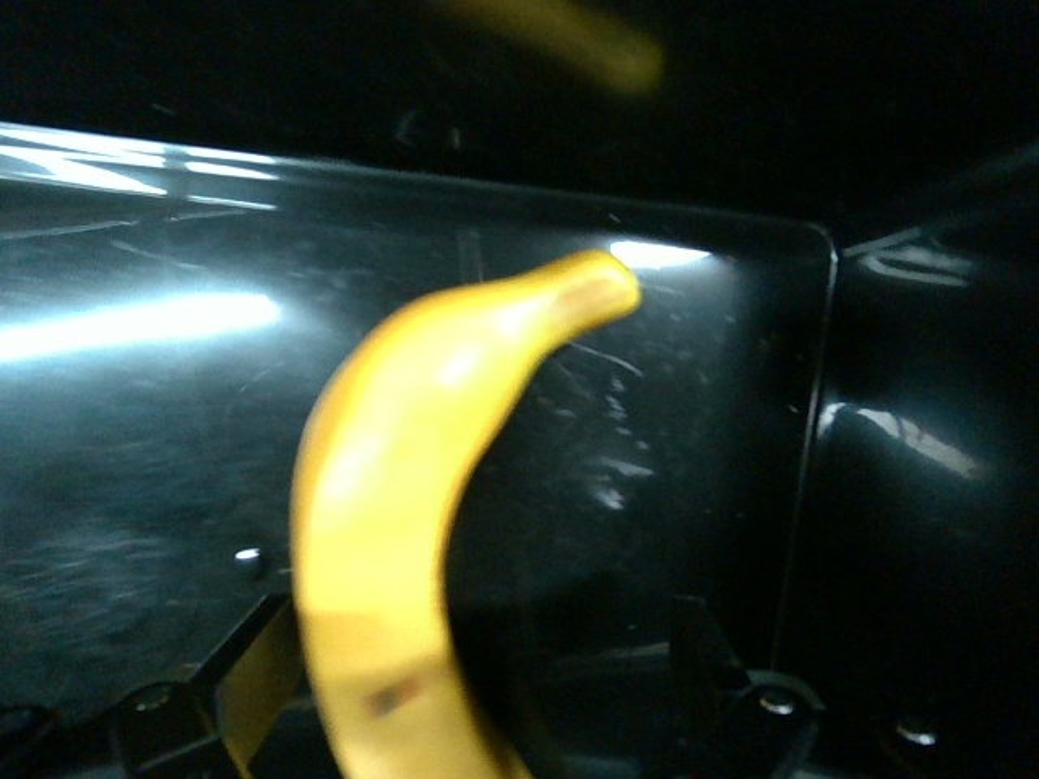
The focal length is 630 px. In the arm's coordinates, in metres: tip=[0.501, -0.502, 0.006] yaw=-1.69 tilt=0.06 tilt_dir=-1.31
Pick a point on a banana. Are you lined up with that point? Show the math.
Banana: at (408, 487)
Going straight down, the gripper lands at: (485, 618)
Gap right in the picture: about -0.014 m
Gap up in the picture: about 0.045 m
Picture right, in the arm's axes = (cos(yaw), sin(yaw)) = (cos(-1.69), sin(-1.69)) = (-0.119, -0.993)
Picture up, in the arm's axes = (-sin(yaw), cos(yaw)) = (0.993, -0.119)
Move = gap right * picture right + gap up * picture up = -0.014 * (-0.119, -0.993) + 0.045 * (0.993, -0.119) = (0.046, 0.009) m
Target = tip + move = (0.501, -0.502) + (0.046, 0.009) = (0.547, -0.493) m
Distance to move = sqrt(0.046^2 + 0.009^2) = 0.047 m
Lined up (within 0.02 m)? 0.047 >= 0.02, so no
